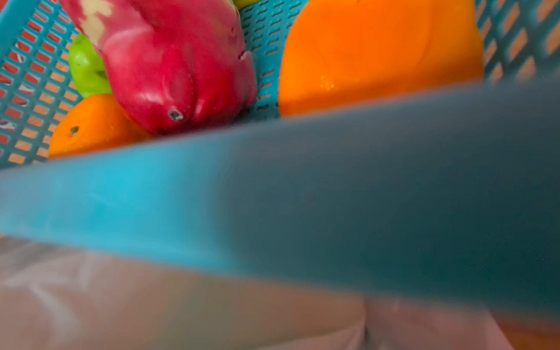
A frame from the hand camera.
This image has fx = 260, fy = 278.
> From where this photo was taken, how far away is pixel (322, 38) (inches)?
roughly 3.6 in
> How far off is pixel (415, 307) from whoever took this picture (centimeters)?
roughly 8.7 cm
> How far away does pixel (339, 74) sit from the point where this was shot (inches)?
roughly 3.3 in
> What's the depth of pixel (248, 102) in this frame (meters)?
roughly 0.156 m
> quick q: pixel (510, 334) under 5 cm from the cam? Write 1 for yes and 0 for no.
0
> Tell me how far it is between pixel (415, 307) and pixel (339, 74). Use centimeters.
roughly 7.5 cm
